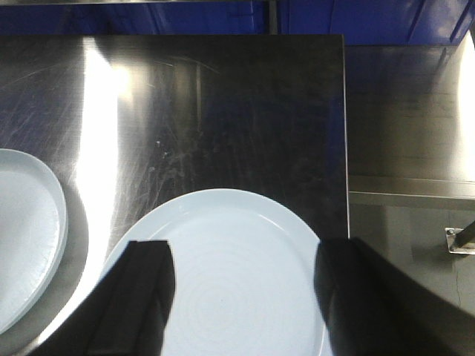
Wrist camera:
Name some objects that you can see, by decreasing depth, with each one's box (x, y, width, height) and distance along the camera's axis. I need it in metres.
- white plate: [0, 149, 68, 185], 0.332 m
- white plate: [103, 189, 227, 167], 0.292 m

